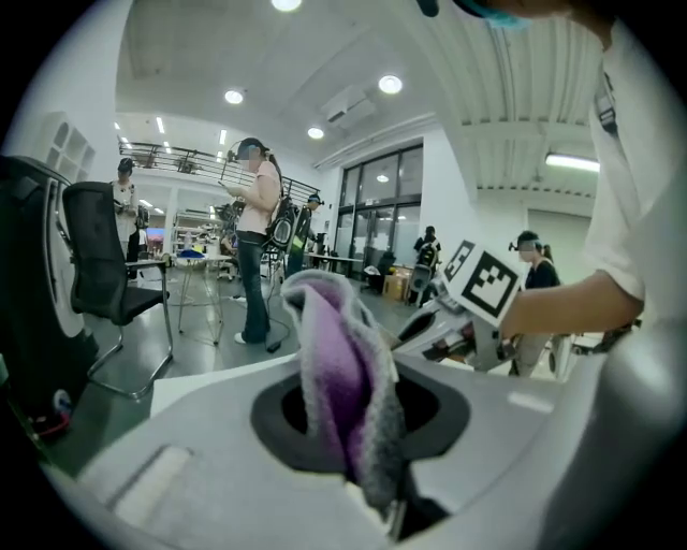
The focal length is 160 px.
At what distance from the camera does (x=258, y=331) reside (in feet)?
3.837

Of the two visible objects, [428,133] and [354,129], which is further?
[354,129]

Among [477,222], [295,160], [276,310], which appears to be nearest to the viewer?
[276,310]

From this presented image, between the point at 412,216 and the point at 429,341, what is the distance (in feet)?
15.712

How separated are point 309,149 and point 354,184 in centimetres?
254.9

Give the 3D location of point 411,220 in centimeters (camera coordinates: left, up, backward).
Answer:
(-171.4, 147.6, -436.0)

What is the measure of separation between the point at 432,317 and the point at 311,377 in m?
0.181

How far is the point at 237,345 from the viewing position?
108.7 centimetres

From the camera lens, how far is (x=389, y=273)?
4.292m

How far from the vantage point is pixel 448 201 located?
133.95 inches

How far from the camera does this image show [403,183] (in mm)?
4477

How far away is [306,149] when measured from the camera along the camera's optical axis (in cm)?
563.2

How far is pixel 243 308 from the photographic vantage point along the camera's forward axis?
176.8cm

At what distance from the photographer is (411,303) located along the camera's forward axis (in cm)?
331.7

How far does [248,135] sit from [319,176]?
3242mm

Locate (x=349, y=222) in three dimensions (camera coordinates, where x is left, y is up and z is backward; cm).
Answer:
(7.5, 182.0, -580.3)

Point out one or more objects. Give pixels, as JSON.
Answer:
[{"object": "cloth", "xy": [341, 381]}]

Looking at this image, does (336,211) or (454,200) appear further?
(336,211)
